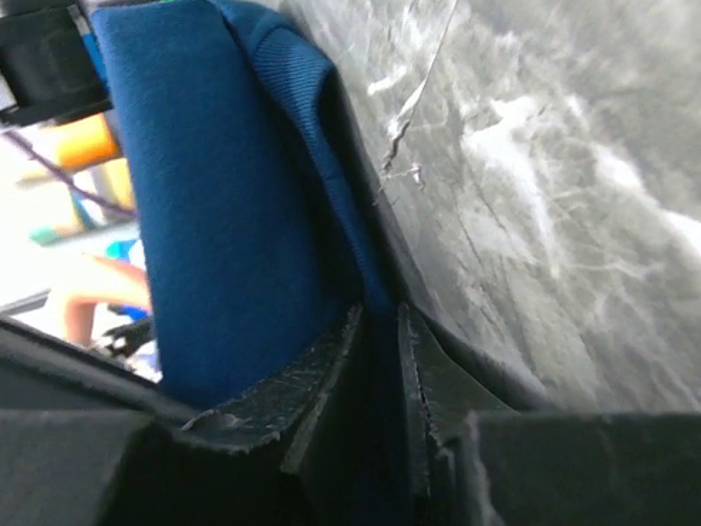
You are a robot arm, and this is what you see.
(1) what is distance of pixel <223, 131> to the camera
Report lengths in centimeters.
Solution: 14.1 cm
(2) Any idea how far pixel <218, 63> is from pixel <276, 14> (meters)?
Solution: 0.026 m
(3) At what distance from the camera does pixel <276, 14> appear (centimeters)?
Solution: 15.7 cm
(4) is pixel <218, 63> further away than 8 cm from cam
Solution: yes
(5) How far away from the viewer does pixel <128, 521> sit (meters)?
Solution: 0.034 m
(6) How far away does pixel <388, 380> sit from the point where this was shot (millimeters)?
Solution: 141 mm
